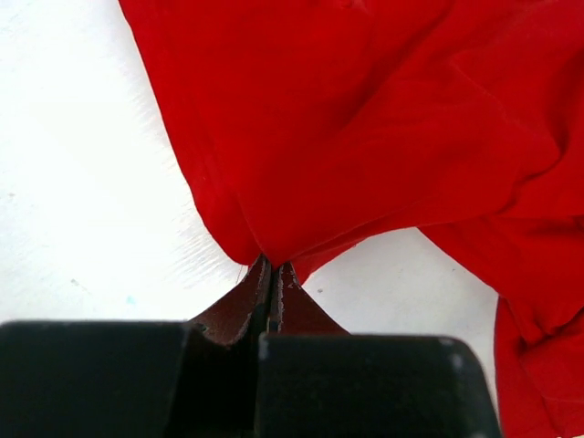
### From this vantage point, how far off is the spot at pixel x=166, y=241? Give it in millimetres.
234 mm

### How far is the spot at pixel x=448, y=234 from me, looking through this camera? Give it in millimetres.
240 mm

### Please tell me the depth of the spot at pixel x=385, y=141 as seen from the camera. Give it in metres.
0.191 m

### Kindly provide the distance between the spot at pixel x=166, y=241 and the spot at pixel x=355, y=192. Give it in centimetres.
12.7 cm

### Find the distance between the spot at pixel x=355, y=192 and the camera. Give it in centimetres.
18.9 cm

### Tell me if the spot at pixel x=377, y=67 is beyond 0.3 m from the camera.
No

